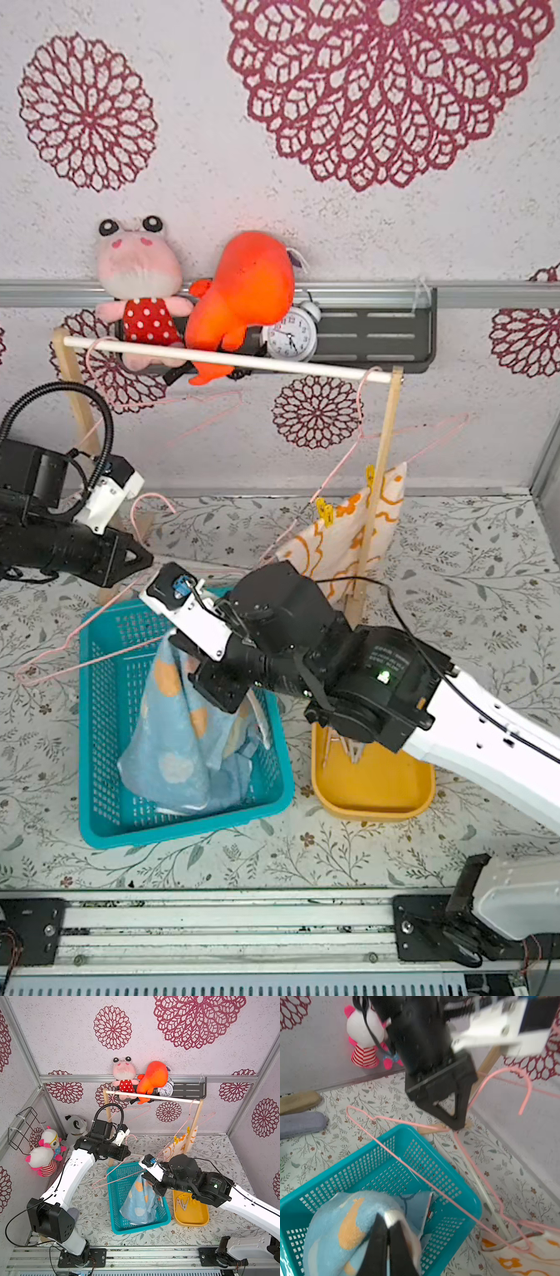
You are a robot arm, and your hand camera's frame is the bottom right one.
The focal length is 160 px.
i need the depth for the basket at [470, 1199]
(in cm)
38.0 cm.
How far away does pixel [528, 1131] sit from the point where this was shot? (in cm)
62.5 cm.
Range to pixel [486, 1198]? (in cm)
49.1 cm.
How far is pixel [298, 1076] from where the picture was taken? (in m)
0.516 m.
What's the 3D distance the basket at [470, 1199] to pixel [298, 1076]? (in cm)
68.1 cm.
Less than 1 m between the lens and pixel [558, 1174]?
Yes.
